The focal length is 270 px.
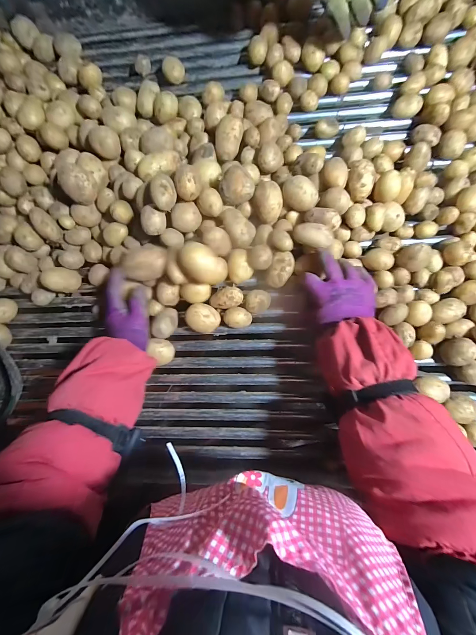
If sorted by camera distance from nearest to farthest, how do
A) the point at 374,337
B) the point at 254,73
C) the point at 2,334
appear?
1. the point at 374,337
2. the point at 2,334
3. the point at 254,73

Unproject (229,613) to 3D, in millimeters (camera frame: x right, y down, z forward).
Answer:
(-5, 161, 145)

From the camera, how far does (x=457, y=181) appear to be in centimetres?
46.4

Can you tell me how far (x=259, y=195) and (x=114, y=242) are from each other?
10.59 inches

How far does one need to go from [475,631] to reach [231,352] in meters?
0.384

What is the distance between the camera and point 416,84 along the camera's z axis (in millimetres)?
499

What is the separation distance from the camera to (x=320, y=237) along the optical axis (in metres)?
0.421

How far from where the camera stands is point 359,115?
21.24 inches

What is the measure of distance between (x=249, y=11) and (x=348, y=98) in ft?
0.922

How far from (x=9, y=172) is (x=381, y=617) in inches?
28.85

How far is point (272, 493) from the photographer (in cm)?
24.6

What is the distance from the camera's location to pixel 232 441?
0.464m

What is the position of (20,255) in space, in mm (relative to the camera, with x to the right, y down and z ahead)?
(-398, -113, 486)

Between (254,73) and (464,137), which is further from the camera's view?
(254,73)

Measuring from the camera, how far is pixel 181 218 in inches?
17.44

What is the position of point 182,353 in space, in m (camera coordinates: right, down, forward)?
(-0.103, 0.067, 0.497)

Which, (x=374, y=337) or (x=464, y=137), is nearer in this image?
(x=374, y=337)

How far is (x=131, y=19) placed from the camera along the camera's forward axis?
582 mm

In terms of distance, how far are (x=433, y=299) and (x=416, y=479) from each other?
30.8 cm

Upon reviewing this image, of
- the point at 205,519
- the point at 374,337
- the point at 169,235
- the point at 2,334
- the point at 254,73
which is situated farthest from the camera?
the point at 254,73

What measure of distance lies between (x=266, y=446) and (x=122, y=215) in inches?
18.62

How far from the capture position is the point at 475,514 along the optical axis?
0.222 meters

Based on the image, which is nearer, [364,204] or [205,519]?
[205,519]
